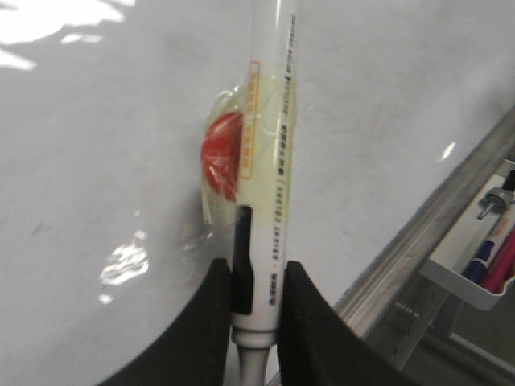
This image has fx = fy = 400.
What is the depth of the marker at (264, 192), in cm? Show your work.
Actual span ≈ 1.4 cm
Opposite edges: (237, 190), (289, 194)
Apparent span = √((289 - 237)² + (194 - 190)²) = 52 px
Depth = focal length · actual span / apparent span = 400 · 1.4 / 52 = 10.8 cm
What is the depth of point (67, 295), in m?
0.129
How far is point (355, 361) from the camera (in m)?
0.069
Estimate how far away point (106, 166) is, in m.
0.143
